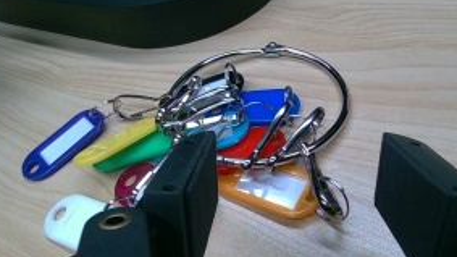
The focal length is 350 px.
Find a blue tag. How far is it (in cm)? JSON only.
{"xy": [57, 151], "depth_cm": 17.7}
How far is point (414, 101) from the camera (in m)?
0.161
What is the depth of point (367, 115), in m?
0.161
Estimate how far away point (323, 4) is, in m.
0.223
